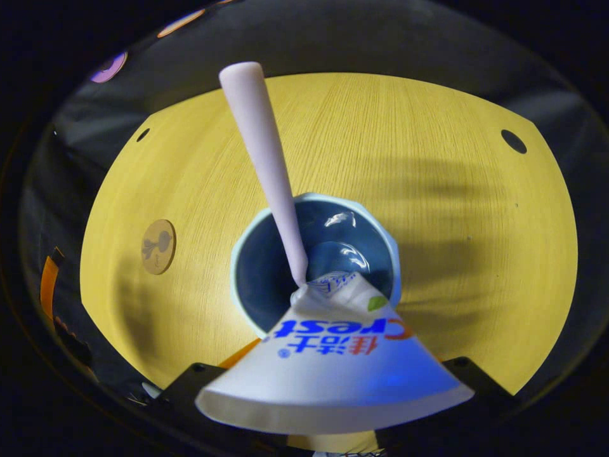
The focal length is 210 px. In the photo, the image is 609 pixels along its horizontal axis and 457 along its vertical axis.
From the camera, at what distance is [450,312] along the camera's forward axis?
142mm

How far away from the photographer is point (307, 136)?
226 mm

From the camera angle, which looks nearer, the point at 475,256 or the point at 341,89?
the point at 475,256

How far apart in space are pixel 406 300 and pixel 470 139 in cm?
25.1

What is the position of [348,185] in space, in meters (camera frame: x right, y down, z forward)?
(0.044, -0.050, 0.199)

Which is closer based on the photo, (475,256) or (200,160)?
(475,256)

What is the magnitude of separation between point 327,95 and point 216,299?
34.5 cm

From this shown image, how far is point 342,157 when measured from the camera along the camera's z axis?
0.688 feet

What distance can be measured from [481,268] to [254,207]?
24.9cm

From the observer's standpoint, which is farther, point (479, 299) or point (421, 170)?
point (421, 170)

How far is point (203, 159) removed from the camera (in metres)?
0.252

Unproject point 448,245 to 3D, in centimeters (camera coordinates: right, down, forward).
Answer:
(13.9, 1.8, 16.1)

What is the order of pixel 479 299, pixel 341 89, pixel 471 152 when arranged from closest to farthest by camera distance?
pixel 479 299 → pixel 471 152 → pixel 341 89

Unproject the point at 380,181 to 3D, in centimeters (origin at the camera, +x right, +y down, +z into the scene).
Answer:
(7.7, -5.5, 19.2)

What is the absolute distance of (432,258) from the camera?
162 millimetres

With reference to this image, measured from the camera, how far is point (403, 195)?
0.183 metres

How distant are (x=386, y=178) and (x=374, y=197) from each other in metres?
0.028

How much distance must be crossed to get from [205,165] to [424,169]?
0.898 feet

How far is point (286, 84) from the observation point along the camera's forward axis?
27.7 cm

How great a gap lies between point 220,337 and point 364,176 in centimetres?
25.1

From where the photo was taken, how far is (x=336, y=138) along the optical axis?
0.218 meters

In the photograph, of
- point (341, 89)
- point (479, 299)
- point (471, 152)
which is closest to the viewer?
point (479, 299)

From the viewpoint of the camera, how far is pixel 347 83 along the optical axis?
25.2 centimetres
